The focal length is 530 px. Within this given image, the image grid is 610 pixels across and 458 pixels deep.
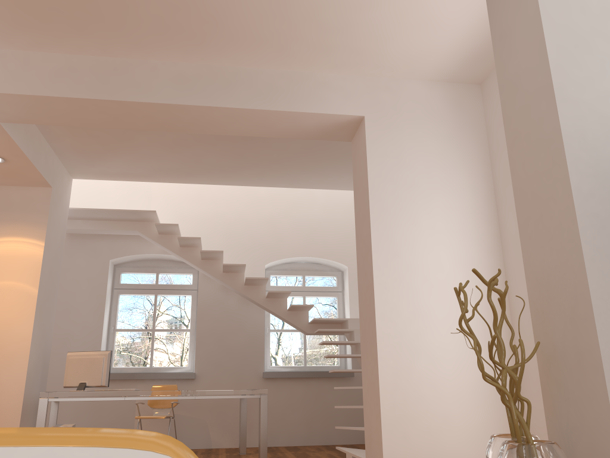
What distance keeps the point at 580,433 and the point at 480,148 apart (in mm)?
3332

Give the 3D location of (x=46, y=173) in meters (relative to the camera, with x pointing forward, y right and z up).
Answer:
(5.86, -2.86, 0.62)

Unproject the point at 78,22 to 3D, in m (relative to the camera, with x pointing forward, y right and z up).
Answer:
(3.99, -1.71, 1.56)

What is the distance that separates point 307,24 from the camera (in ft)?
13.3

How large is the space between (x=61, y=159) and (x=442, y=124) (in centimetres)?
441

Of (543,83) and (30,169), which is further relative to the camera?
(30,169)

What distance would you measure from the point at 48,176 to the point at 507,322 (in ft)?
17.8

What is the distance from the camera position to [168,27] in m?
4.05

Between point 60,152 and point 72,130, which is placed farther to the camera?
point 60,152

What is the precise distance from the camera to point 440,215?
442 centimetres

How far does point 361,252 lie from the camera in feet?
14.9

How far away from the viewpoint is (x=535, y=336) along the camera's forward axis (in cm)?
197

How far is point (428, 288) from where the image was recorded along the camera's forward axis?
4.21 meters

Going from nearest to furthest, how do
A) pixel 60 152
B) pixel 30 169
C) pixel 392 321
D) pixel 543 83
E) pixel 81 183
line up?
pixel 543 83 < pixel 392 321 < pixel 30 169 < pixel 60 152 < pixel 81 183

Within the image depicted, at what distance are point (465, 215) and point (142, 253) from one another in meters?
5.14

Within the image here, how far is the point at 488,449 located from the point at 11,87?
167 inches

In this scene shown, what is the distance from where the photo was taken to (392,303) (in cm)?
413

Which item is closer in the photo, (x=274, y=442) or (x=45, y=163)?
(x=45, y=163)

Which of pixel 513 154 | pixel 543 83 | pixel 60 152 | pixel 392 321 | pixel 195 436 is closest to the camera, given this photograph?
pixel 543 83

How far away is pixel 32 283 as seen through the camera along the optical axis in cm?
571

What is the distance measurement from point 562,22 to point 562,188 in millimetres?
672

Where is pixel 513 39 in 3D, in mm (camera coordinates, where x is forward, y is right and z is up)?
(2196, 866, 786)

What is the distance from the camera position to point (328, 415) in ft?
24.9
